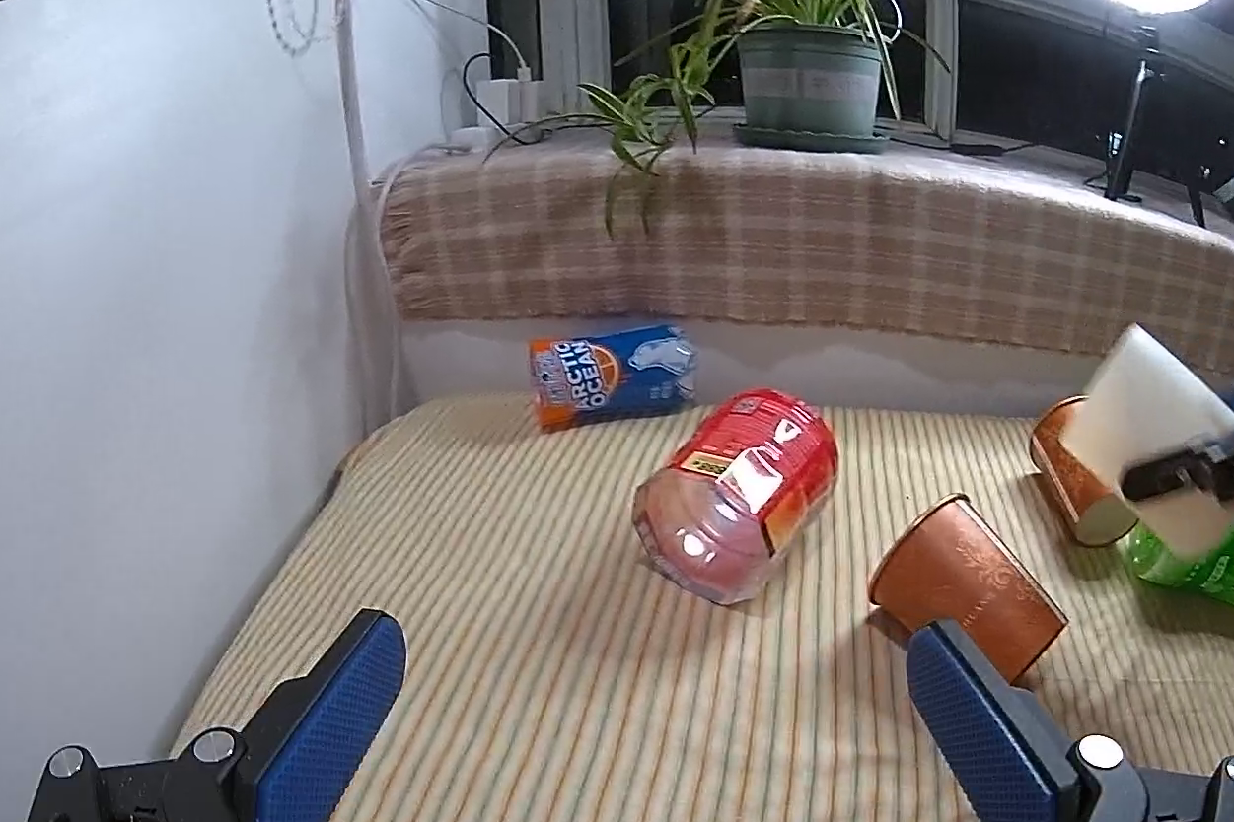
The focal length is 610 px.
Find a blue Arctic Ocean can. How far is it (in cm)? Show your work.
Location: (612, 380)
Edge pixels: (532, 387), (695, 363)
Size in pixels = sqrt((695 - 532)^2 + (387 - 363)^2) = 165 px
Actual size: about 12.0 cm
Distance from the camera = focal length * actual size / size in pixels = 610 * 12.0 / 165 = 44.4 cm
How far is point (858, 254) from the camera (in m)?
0.416
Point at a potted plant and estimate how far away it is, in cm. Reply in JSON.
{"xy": [807, 71], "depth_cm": 42.6}
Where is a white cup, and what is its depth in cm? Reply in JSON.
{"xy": [1150, 435], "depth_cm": 19.2}
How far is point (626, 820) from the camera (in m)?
0.204
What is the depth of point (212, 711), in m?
0.233
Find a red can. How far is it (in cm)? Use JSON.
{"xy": [742, 495], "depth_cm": 26.4}
